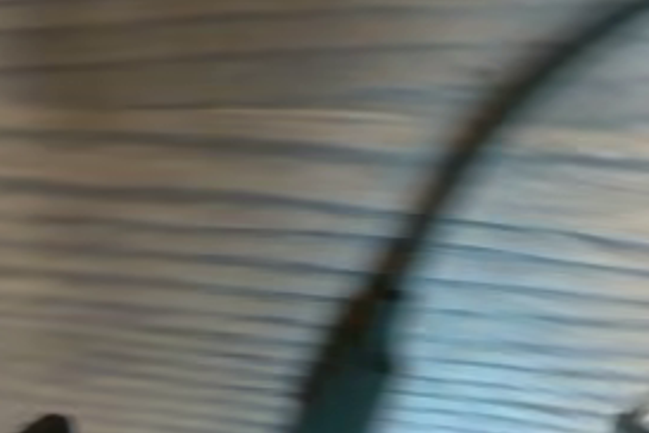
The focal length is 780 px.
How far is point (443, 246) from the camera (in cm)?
13.1
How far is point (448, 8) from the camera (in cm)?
11.5
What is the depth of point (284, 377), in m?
0.145
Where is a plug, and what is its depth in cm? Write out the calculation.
Location: (353, 374)
Endpoints: (306, 389), (375, 415)
Span in pixels = √((375 − 306)² + (415 − 389)²) = 74 px
Physical span ≈ 1.4 cm
Depth = focal length × physical span ÷ span in pixels = 780 × 1.4 ÷ 74 = 14.8 cm
